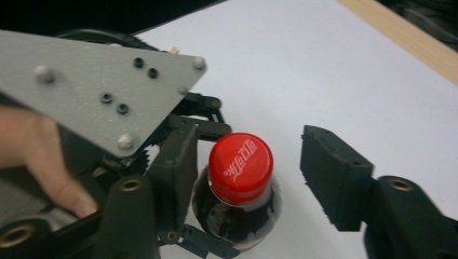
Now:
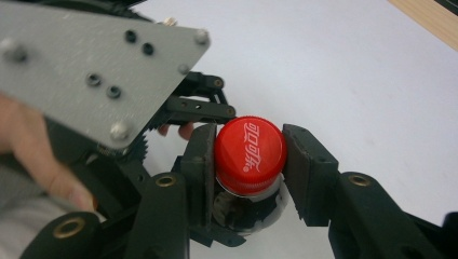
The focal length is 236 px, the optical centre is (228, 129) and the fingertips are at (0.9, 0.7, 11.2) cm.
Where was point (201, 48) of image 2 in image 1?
[198, 72]
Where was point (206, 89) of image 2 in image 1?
[205, 108]
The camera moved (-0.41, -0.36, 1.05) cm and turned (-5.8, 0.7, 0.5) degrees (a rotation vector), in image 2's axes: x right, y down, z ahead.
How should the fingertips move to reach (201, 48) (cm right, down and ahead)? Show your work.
In image 1: (198, 72)
Lens distortion: small
Corrected for the turn = (198, 72) rotated by (5.8, -0.7, -0.5) degrees = (193, 46)
Parallax in x = 193 - 201 = -8 px, too small to triangulate
Estimated depth ≈ 9.5 cm
Right of the camera = (x - centre x) * depth / focal length = (201 - 228) * 9.5 / 236 = -1.1 cm
Down from the camera = (y - centre y) * depth / focal length = (48 - 129) * 9.5 / 236 = -3.3 cm
From the fingertips = (right, down, depth) - fingertips = (-1.1, -3.3, 9.5) - (0.9, 0.7, 11.2) = (-2.0, -4.0, -1.7) cm
Between the fingers? no
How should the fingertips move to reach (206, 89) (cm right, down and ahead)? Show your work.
In image 1: (205, 108)
Lens distortion: small
Corrected for the turn = (205, 108) rotated by (5.8, -0.7, -0.5) degrees = (201, 84)
Parallax in x = 201 - 206 = -5 px, too small to triangulate
Estimated depth ≈ 16.3 cm
Right of the camera = (x - centre x) * depth / focal length = (206 - 228) * 16.3 / 236 = -1.5 cm
Down from the camera = (y - centre y) * depth / focal length = (89 - 129) * 16.3 / 236 = -2.8 cm
From the fingertips = (right, down, depth) - fingertips = (-1.5, -2.8, 16.3) - (0.9, 0.7, 11.2) = (-2.4, -3.5, 5.1) cm
Between the fingers? no
